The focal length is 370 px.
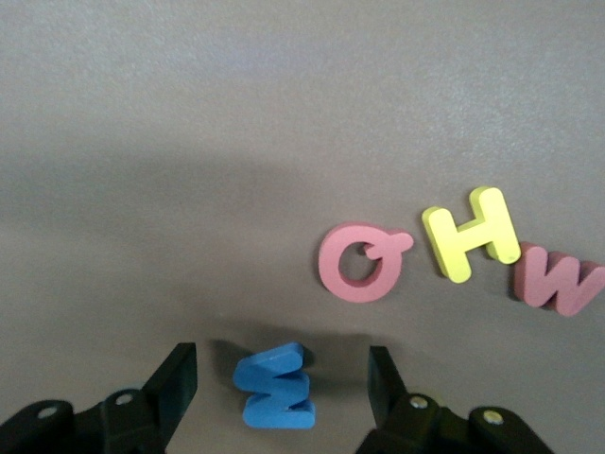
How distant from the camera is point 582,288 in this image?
14.6 cm

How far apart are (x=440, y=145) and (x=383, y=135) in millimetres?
23

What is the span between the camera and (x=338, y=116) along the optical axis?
0.459 ft

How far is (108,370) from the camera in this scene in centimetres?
16.4

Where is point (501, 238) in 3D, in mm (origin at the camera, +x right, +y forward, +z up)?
(75, 140, -3)

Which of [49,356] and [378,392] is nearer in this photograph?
[378,392]

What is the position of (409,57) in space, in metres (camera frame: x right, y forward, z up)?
(0.039, 0.135, 0.064)

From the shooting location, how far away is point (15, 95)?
14.0cm

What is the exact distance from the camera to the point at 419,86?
0.137 metres

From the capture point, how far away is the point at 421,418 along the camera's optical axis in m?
0.104

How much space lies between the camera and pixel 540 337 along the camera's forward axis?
157mm

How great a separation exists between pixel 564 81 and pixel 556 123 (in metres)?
0.015

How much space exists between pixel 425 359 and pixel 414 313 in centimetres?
2.3

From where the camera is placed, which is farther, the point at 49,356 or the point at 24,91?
the point at 49,356

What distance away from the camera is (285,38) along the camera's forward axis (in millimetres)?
135

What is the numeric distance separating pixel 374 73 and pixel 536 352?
136mm

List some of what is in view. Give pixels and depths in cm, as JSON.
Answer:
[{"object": "small blue foam letter", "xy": [276, 388], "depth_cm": 15.5}]
